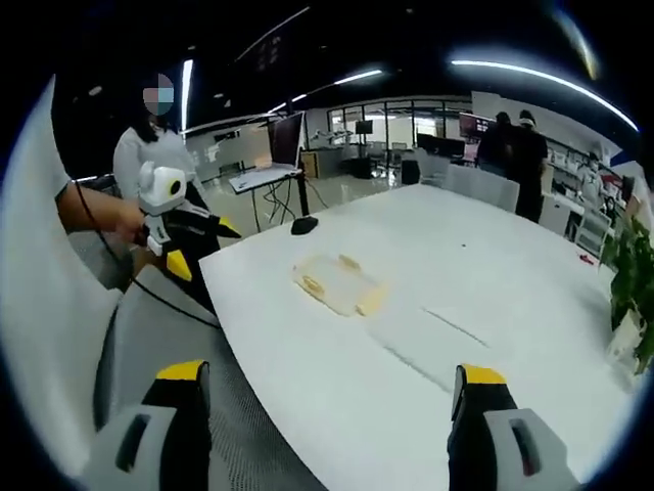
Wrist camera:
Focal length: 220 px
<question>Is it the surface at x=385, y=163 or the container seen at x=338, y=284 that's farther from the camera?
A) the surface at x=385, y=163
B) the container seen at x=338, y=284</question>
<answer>A) the surface at x=385, y=163</answer>
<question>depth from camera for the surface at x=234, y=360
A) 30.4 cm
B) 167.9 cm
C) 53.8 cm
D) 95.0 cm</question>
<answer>A) 30.4 cm</answer>
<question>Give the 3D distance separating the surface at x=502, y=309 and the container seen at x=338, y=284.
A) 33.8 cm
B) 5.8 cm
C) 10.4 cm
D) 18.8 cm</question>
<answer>A) 33.8 cm</answer>
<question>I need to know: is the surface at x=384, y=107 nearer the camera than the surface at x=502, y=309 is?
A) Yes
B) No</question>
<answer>B) No</answer>
